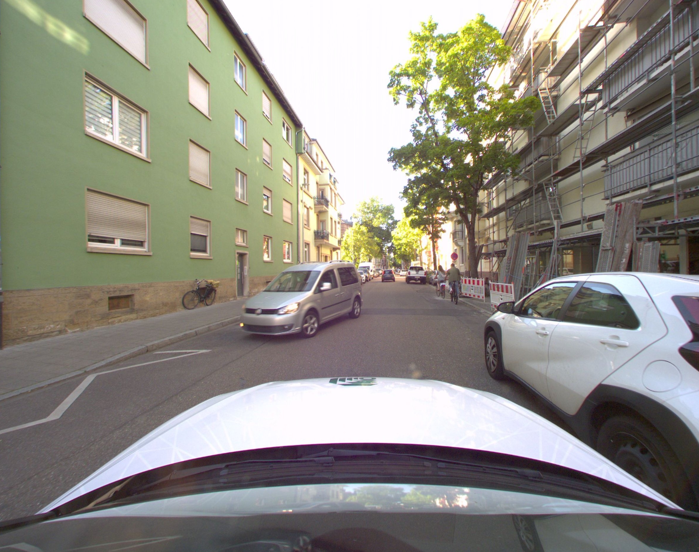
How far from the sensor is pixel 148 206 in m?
9.17

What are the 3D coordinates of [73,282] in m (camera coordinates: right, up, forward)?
(-6.77, -0.16, 7.01)

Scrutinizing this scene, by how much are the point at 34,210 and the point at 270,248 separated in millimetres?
12502

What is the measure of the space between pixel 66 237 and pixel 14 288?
4.95 feet

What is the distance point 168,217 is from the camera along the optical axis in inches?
392

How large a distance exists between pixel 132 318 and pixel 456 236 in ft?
103

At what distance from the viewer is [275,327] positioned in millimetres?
6433

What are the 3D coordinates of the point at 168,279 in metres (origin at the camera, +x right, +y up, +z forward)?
(-6.32, -0.13, 10.01)

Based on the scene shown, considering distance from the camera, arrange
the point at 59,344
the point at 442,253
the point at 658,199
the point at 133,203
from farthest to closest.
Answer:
the point at 442,253 > the point at 133,203 > the point at 658,199 > the point at 59,344

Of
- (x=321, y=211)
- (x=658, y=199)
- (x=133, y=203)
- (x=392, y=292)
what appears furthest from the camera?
(x=321, y=211)

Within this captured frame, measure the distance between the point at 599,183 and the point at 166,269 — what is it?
15496mm

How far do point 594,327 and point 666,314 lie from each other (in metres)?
0.46

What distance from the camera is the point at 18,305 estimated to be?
5989 mm

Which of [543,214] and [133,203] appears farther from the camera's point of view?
[543,214]

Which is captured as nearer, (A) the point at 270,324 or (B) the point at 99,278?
(A) the point at 270,324

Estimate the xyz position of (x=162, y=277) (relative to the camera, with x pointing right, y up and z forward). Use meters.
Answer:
(-6.36, -0.05, 9.74)

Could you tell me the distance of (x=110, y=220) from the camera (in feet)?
26.2

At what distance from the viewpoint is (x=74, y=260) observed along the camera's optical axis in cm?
702

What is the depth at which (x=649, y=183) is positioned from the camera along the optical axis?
8263 millimetres

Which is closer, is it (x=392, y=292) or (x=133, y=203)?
(x=133, y=203)

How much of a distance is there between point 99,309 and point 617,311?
400 inches

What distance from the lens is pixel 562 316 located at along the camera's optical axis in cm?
272

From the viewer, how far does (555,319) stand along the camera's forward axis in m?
2.67
